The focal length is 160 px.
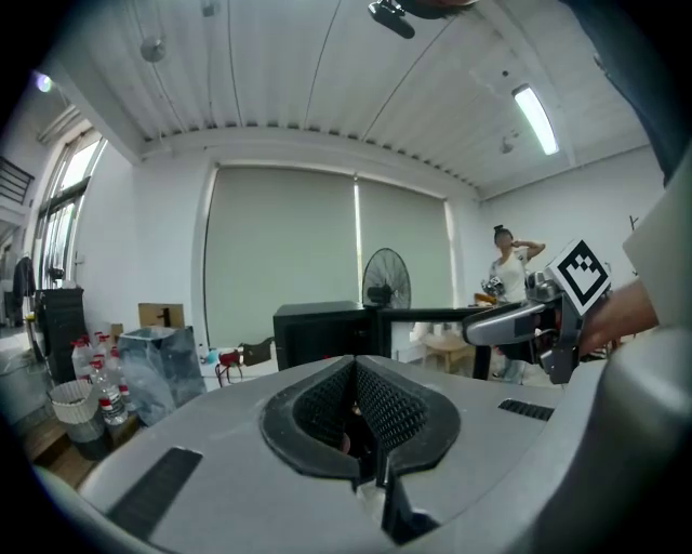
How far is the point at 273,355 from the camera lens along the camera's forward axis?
58.95 inches

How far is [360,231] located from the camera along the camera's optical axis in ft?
6.50

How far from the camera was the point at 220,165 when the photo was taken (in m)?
1.41

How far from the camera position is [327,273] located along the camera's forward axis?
183.0 centimetres

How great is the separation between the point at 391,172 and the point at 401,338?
2.21 metres

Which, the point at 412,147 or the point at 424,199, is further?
the point at 424,199

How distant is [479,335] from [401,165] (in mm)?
2435

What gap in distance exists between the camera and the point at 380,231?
2.07m

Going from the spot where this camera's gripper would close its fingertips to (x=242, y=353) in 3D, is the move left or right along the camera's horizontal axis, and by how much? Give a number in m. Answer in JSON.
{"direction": "left", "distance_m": 1.062}

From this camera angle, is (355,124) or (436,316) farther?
(355,124)

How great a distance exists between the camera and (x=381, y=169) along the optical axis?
1935mm

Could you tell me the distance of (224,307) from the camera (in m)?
1.45

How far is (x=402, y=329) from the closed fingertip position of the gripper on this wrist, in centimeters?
50.3

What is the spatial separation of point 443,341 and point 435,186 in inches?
103.51

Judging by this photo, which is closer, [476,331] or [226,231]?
[476,331]

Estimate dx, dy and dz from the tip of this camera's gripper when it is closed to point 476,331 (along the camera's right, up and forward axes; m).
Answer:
(0.144, -0.015, 0.053)

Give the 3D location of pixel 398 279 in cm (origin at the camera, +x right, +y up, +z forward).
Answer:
(42.4, -3.9, 140.7)

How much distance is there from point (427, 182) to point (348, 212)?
1.41 m

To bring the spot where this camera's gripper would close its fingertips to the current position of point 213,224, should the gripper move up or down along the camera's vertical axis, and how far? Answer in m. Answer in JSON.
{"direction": "up", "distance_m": 0.602}

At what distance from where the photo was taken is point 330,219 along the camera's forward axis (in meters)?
1.87

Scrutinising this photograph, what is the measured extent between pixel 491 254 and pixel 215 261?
13.973 ft

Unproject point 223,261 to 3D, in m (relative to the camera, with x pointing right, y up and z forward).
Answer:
(-1.328, 0.146, 1.462)

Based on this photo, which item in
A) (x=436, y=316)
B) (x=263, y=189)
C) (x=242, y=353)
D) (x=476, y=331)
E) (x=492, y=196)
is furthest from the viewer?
(x=492, y=196)

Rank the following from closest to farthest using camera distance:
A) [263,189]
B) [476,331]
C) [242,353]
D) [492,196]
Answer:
[476,331], [242,353], [263,189], [492,196]

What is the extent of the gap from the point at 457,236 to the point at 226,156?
3.39m

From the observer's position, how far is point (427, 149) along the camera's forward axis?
1.81 meters

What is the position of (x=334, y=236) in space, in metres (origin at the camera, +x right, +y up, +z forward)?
(-0.181, 0.455, 1.876)
